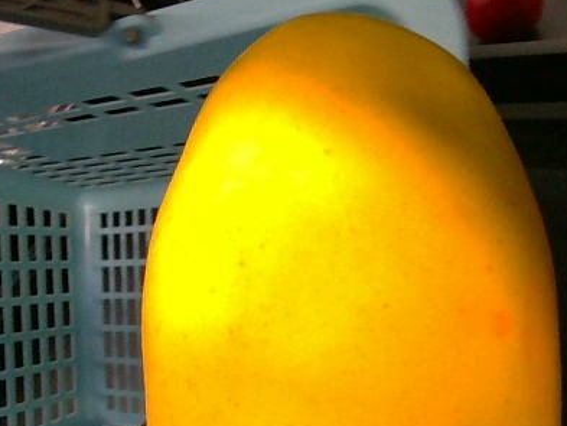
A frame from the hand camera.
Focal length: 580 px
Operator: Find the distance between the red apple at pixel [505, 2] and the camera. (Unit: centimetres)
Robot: 73.0 cm
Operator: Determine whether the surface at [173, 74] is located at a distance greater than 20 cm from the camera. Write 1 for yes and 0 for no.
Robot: 1
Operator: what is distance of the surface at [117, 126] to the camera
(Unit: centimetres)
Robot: 32.7 cm
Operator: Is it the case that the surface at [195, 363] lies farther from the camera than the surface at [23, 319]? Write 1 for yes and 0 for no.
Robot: 0
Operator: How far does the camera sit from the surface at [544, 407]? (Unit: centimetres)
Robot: 6.3 cm
